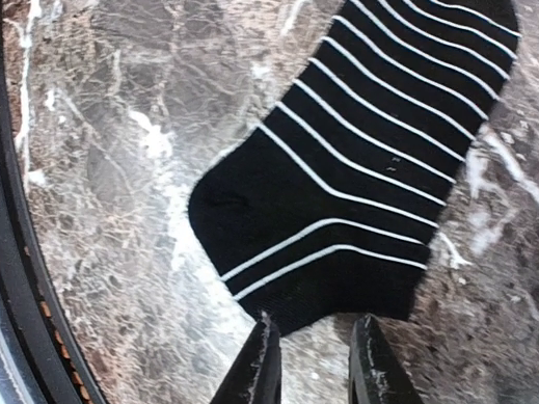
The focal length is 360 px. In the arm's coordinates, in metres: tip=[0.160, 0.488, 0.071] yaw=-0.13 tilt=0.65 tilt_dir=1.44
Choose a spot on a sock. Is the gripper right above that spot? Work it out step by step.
Sock: at (315, 224)
Where the gripper would land: (315, 296)
Gap right in the picture ≈ 0.000 m
Gap up in the picture ≈ 0.028 m
Picture right, in the arm's axes = (cos(yaw), sin(yaw)) = (cos(-0.13), sin(-0.13)) = (0.992, -0.130)
Picture up, in the arm's axes = (-sin(yaw), cos(yaw)) = (0.130, 0.992)
Move = gap right × picture right + gap up × picture up = 0.000 × (0.992, -0.130) + 0.028 × (0.130, 0.992) = (0.004, 0.028) m
Target = tip + move = (0.160, 0.488) + (0.004, 0.028) = (0.164, 0.516) m
Distance to move = √(0.004² + 0.028²) = 0.028 m
Lined up (within 0.02 m)? 0.028 ≥ 0.02, so no
